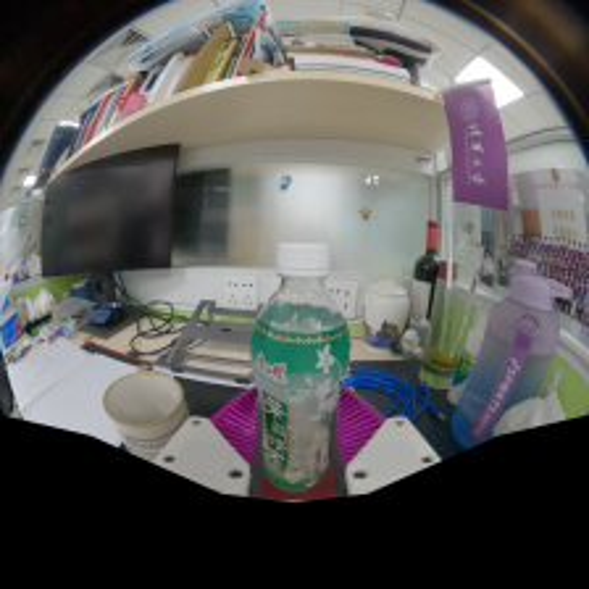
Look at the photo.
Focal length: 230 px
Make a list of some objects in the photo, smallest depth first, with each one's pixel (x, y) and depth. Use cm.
1. beige ceramic mug: [145, 408]; 19.2 cm
2. blue cable: [408, 400]; 28.2 cm
3. white ceramic jar: [385, 306]; 41.1 cm
4. dark wine bottle: [424, 272]; 43.2 cm

